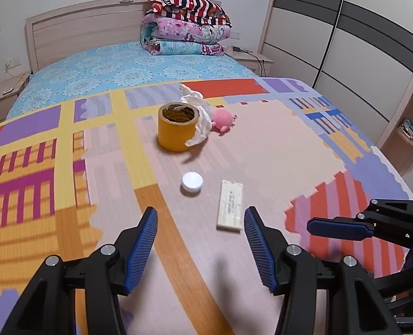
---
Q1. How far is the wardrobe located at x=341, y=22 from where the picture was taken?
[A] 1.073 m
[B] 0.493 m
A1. A

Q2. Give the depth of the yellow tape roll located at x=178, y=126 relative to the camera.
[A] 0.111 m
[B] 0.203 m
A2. B

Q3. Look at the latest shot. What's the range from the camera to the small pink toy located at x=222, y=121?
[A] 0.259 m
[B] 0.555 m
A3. A

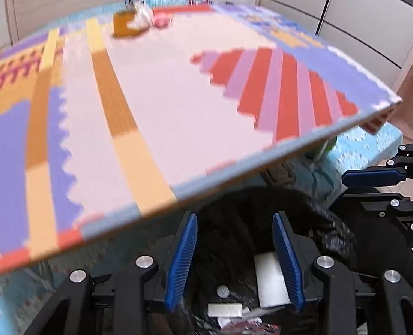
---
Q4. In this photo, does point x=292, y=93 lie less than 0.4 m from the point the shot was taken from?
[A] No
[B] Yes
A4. B

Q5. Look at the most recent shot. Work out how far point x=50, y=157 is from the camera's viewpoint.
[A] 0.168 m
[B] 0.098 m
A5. A

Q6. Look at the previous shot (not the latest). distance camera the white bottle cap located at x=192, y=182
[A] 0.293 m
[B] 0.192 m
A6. B

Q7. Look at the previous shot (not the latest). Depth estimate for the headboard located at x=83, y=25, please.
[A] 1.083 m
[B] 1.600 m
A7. A

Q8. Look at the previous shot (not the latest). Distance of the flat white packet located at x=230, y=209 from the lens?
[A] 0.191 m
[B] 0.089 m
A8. A

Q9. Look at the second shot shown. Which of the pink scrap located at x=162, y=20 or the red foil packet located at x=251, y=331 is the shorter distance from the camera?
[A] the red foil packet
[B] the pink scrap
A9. A

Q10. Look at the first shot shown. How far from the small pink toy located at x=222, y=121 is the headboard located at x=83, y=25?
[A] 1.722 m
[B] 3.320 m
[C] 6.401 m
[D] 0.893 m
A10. A

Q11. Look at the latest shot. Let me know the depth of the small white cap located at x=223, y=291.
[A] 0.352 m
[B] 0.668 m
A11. A

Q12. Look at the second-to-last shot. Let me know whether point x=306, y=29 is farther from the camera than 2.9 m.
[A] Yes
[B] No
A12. B

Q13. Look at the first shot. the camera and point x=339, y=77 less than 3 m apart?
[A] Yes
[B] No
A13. A

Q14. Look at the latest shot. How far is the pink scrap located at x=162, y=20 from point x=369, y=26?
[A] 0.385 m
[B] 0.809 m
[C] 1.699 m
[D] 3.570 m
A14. C

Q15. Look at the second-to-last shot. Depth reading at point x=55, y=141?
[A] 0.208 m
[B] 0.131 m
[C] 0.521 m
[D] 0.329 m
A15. A

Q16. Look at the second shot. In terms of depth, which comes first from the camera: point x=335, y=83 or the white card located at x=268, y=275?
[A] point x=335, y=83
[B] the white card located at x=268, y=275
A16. A

